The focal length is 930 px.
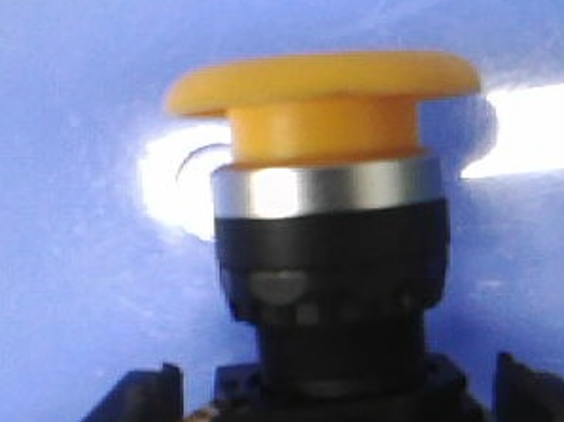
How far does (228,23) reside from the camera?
0.155 meters

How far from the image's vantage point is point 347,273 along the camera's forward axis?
0.351 feet

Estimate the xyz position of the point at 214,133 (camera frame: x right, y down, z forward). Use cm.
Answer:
(-1.1, -1.3, 15.5)

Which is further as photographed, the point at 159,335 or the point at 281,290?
the point at 159,335

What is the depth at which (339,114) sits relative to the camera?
0.110 meters

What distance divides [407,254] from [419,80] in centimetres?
2.1

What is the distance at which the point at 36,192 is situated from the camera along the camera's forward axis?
161 mm

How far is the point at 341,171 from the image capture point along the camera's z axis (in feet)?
0.349

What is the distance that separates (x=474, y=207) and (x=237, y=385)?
0.177 ft

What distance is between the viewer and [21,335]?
163 millimetres

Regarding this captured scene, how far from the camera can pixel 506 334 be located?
15.0 cm

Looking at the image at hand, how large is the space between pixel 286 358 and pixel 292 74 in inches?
1.34

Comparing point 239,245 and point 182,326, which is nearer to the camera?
point 239,245

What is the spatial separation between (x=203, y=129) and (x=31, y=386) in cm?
5.4

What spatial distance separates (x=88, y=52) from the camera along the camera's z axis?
159 mm

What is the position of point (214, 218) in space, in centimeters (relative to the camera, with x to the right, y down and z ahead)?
(-0.8, 0.1, 11.7)

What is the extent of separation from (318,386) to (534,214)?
5.7cm

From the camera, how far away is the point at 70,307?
0.532 feet

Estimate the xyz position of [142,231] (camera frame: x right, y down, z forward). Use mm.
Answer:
(-24, 4, 160)

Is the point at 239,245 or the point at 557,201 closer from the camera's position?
the point at 239,245

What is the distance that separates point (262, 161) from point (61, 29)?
63 mm
